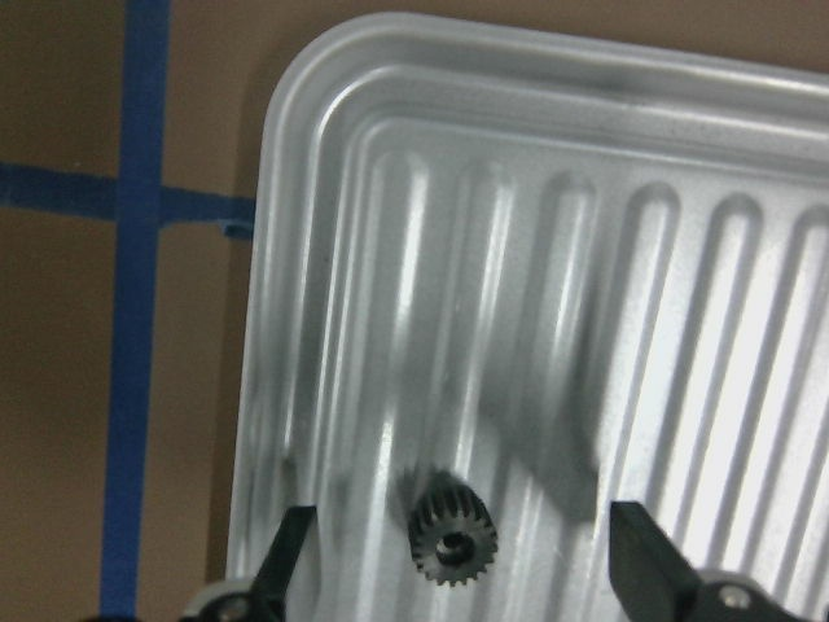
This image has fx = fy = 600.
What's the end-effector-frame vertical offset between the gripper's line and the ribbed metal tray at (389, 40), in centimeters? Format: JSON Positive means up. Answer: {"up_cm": 11.8}
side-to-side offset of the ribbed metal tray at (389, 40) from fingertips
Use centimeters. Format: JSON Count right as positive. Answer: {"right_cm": -1.8}
